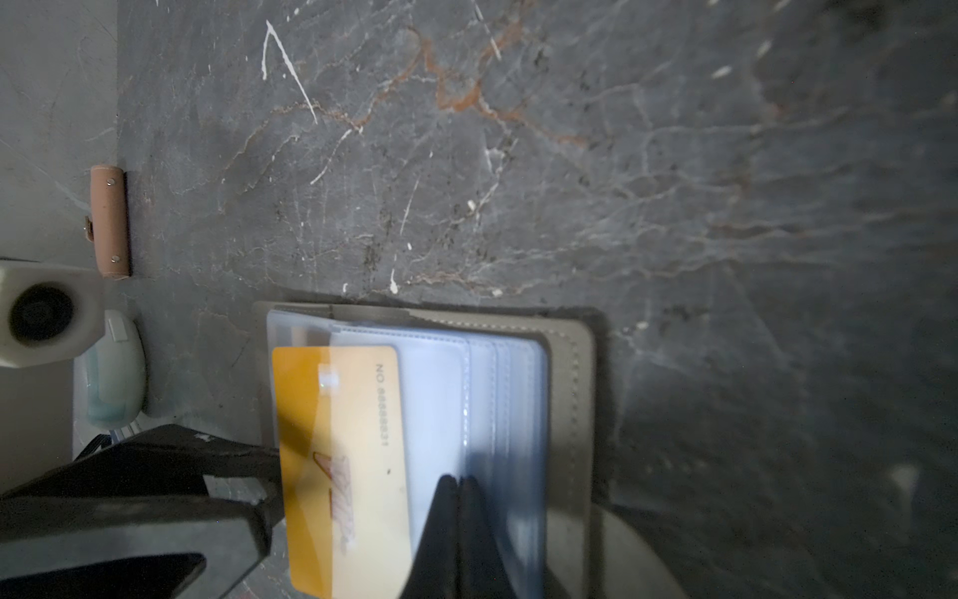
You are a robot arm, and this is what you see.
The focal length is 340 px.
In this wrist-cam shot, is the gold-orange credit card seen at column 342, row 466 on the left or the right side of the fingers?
I'd say left.
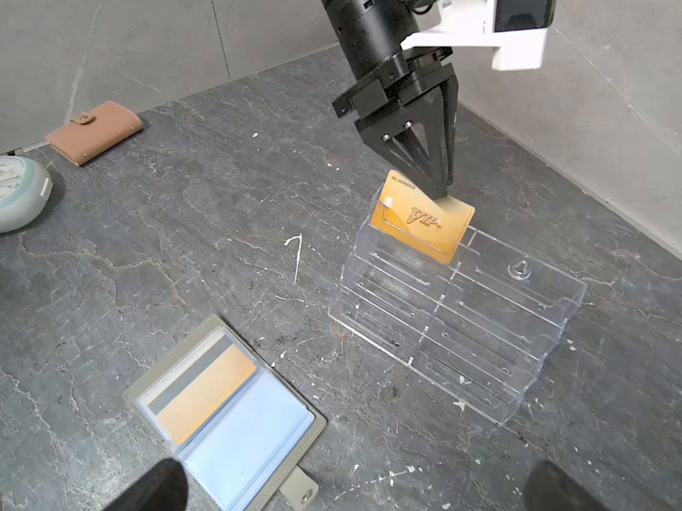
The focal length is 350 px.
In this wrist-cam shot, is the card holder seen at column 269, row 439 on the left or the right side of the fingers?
I'd say left.
